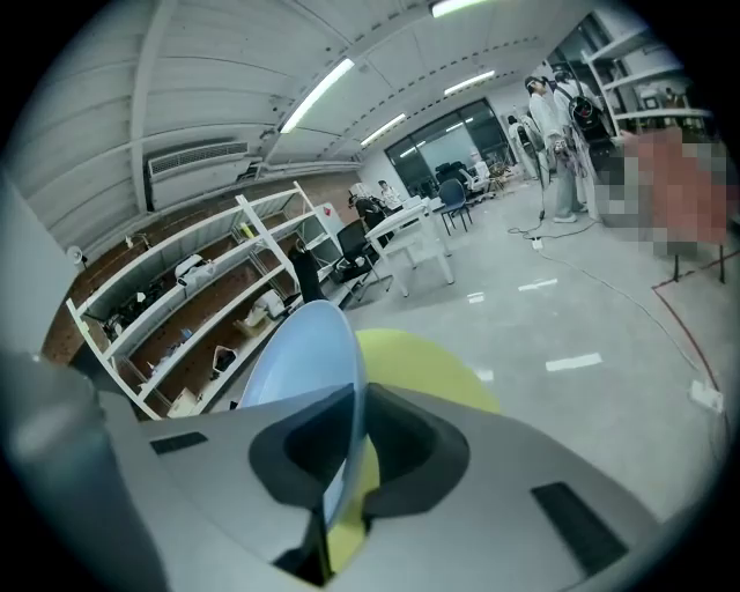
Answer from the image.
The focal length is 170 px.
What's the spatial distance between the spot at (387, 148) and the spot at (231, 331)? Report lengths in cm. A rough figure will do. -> 583 centimetres
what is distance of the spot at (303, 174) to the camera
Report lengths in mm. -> 3132 millimetres
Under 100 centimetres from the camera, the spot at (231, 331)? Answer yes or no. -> no
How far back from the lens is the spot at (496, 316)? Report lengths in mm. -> 1009 millimetres
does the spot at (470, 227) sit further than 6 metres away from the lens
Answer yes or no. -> no
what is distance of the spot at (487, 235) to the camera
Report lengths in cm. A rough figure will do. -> 194 centimetres
